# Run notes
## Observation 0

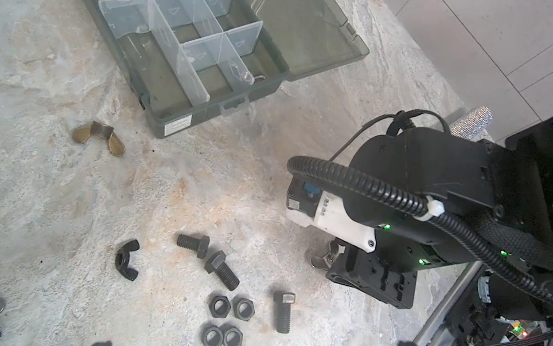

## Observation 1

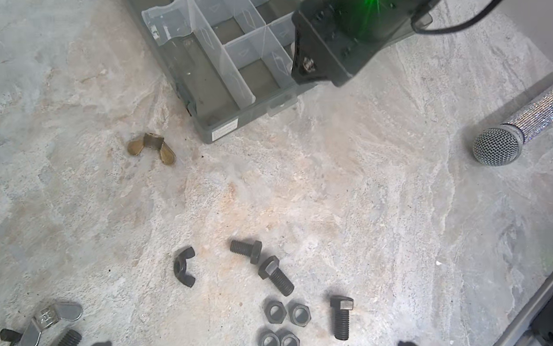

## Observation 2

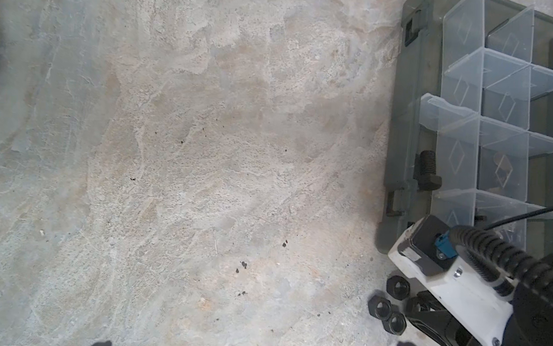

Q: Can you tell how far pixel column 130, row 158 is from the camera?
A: 28.0 centimetres
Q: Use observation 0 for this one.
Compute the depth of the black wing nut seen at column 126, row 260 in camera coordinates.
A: 28.7 centimetres
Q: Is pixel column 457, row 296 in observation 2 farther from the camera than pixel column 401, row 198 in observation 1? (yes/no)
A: No
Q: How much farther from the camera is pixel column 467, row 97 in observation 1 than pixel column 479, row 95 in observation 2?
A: 13.0 centimetres
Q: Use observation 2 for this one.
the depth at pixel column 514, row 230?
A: 36.4 centimetres
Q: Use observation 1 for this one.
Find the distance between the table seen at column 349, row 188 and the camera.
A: 38.4 centimetres
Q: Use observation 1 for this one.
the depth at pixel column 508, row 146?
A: 39.9 centimetres
